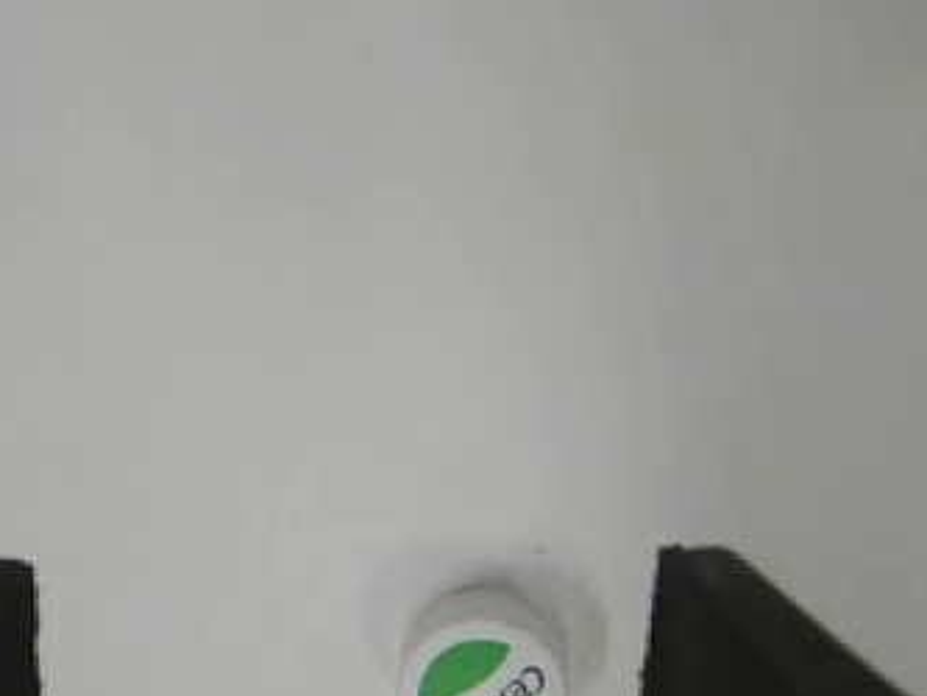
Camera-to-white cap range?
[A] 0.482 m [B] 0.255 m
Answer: B
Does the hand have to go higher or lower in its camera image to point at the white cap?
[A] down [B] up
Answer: A
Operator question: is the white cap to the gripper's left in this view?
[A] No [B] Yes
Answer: A
